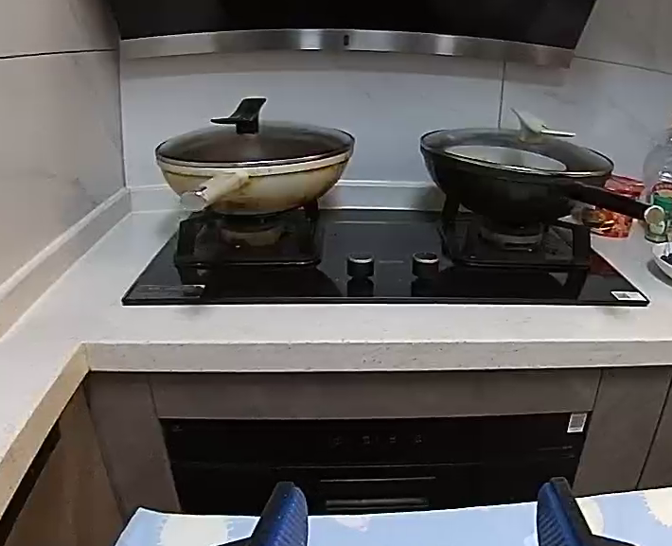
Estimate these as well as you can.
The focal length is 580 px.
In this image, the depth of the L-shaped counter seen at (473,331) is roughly 704 mm.
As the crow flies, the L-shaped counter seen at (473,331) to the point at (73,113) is 758 mm.
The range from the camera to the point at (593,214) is 1085 mm.
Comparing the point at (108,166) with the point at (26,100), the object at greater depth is the point at (108,166).
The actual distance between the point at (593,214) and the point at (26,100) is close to 1039 mm.
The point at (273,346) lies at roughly 680 mm from the camera.
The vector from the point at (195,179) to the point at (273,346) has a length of 294 mm.
